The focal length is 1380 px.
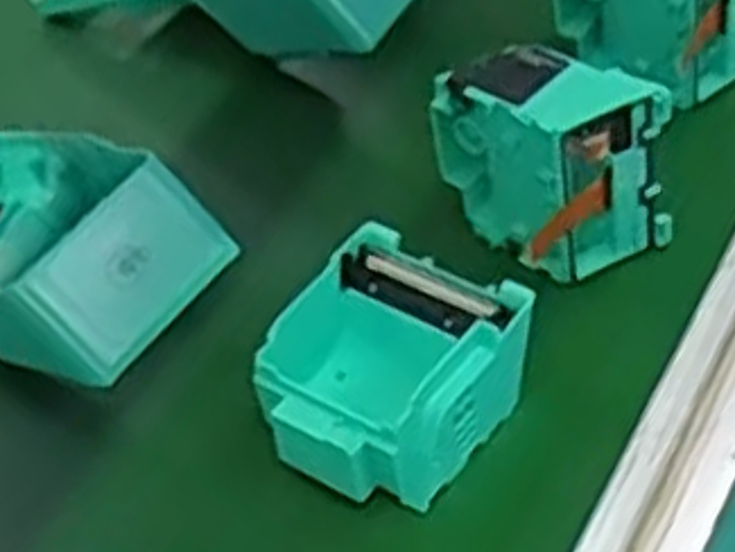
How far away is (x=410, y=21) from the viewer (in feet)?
2.06

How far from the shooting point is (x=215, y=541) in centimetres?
45.7

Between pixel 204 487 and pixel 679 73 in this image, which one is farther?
pixel 679 73

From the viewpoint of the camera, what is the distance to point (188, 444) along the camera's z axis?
491mm

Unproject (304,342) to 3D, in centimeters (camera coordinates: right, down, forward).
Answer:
(-2.1, 2.2, 46.6)

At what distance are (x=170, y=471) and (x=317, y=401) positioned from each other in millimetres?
68

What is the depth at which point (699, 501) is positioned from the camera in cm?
42.6

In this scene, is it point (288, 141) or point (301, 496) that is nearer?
point (301, 496)

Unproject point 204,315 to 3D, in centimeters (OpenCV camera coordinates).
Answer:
(-6.1, 1.5, 53.1)

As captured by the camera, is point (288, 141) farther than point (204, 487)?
Yes

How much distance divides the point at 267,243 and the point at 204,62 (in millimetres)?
127

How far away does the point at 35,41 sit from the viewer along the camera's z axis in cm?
68.0

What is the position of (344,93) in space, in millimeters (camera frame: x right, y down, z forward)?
(-9, -80, 626)

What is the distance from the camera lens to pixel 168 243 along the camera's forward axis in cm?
50.2

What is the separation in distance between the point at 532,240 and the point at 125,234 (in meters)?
0.14

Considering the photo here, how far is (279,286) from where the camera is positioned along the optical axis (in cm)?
52.7

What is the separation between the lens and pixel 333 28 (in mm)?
592

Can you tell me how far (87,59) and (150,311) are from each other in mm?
205

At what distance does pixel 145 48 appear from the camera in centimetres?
64.6

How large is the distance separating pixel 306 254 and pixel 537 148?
108mm

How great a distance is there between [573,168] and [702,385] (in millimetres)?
86
